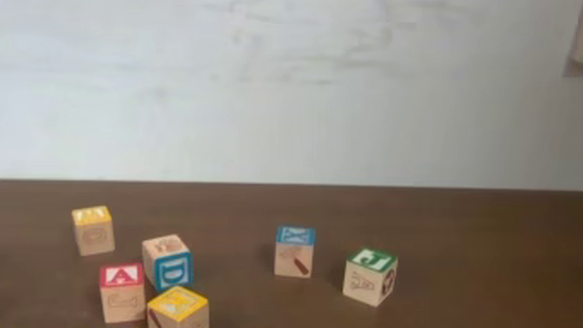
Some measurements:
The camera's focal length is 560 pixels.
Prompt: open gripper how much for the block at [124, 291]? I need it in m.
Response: Roughly 0.031 m.

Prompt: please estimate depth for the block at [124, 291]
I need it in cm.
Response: Roughly 40.4 cm.

